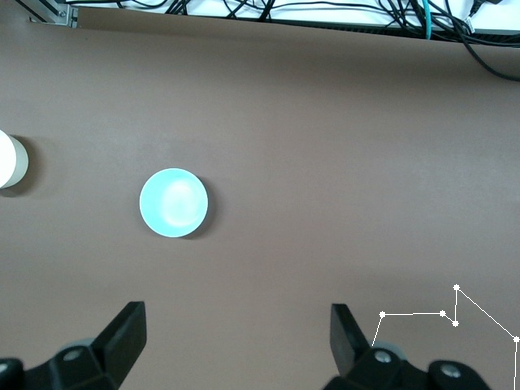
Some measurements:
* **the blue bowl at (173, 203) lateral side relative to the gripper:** left
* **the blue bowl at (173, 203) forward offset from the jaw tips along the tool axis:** 421 millimeters
